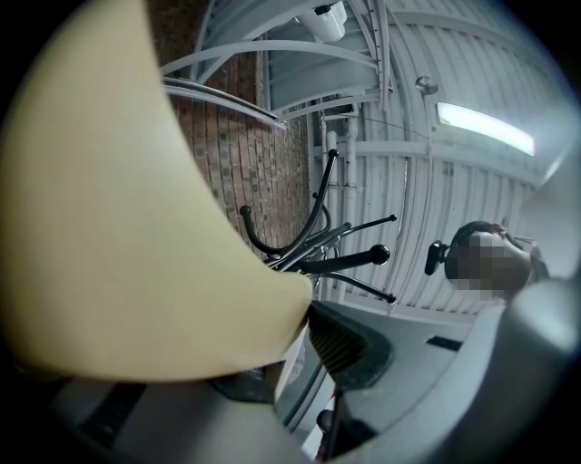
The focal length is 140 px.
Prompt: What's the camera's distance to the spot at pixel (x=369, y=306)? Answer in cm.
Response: 162.0

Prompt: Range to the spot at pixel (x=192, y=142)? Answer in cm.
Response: 42.1

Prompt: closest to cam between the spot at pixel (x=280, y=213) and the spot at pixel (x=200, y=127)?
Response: spot at pixel (x=200, y=127)

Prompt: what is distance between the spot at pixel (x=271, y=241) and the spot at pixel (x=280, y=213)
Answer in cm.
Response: 22.2

